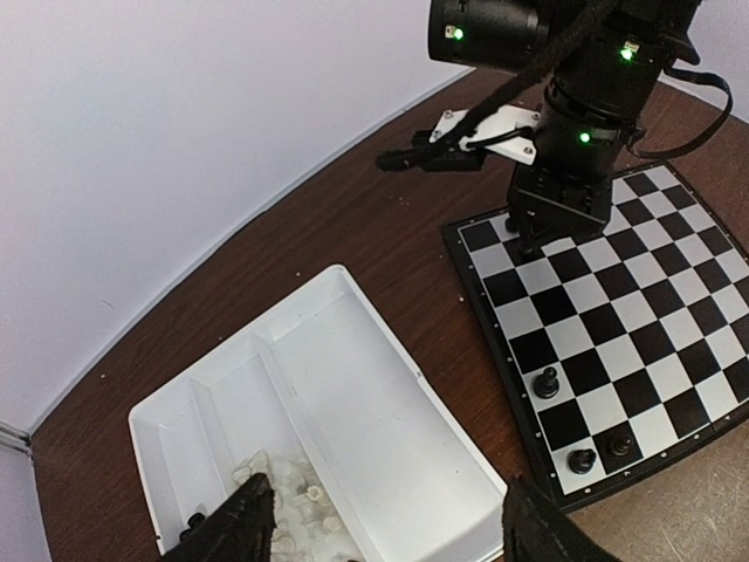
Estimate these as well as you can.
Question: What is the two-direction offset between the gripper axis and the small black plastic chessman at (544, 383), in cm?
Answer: 11.1 cm right, 8.0 cm down

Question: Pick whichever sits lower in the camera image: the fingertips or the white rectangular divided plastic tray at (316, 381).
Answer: the fingertips

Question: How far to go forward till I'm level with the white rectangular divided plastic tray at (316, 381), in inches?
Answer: ~8.4 in

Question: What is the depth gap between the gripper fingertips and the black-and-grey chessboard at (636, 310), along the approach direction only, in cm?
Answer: ~18.8 cm

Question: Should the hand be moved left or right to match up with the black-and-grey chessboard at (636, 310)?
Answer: right

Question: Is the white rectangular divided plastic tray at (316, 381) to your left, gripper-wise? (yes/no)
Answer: yes

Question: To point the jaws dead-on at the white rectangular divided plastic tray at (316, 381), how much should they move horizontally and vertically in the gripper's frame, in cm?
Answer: 6.5 cm left, 12.6 cm down

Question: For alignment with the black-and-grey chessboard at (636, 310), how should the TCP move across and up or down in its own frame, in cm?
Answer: 20.4 cm right, 4.3 cm down

